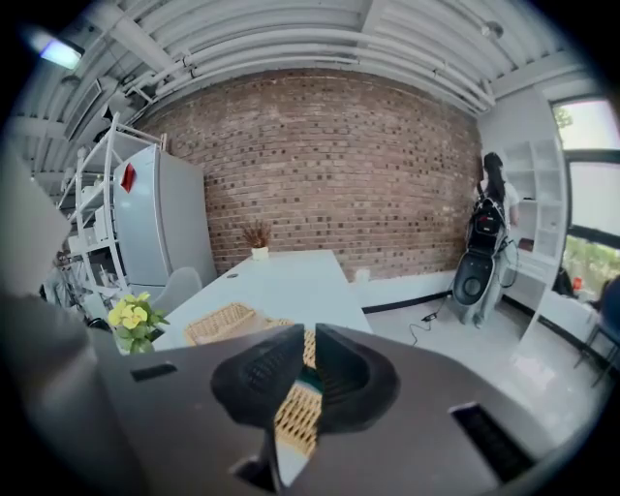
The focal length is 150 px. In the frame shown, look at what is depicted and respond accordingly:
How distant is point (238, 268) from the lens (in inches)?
31.22

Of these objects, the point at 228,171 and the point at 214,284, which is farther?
the point at 228,171

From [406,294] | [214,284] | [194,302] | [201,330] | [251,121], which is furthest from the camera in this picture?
[406,294]

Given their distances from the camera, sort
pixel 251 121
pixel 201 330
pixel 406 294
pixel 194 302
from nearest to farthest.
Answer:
pixel 201 330 < pixel 194 302 < pixel 251 121 < pixel 406 294

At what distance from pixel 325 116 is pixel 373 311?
1.996m

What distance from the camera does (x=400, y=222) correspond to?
1.281 m

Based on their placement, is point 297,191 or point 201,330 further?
point 297,191

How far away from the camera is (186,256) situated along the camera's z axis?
0.855 metres

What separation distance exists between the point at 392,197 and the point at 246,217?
4.436 ft

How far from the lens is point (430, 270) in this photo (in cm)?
143.3

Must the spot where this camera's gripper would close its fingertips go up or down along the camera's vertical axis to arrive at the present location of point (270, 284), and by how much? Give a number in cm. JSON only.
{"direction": "down", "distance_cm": 8.5}

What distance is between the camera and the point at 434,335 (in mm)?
1022

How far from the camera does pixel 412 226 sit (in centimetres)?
129.6

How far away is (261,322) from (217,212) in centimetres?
130.2

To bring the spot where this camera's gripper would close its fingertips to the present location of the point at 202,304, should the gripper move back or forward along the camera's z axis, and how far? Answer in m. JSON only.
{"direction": "forward", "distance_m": 0.323}

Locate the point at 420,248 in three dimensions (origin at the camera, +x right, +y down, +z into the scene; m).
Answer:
(1.184, -0.027, 1.356)

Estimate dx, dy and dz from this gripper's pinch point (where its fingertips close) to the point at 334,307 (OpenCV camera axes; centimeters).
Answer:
(7.9, 11.5, 30.9)

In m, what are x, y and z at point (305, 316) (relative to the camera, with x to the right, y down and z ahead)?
(-0.013, 0.178, 0.381)

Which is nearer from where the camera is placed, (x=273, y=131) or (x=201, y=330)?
(x=201, y=330)

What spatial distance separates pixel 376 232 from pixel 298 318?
1.177 meters

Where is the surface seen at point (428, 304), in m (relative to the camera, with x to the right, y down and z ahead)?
(1.469, 0.667, 1.472)

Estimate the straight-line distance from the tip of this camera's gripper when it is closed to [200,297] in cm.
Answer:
57.0

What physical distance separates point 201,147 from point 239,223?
85.2 cm

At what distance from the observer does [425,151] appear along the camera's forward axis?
1.133m

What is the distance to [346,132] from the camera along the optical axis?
107.5 centimetres

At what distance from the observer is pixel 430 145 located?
1.117m

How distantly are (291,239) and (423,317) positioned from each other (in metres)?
1.632
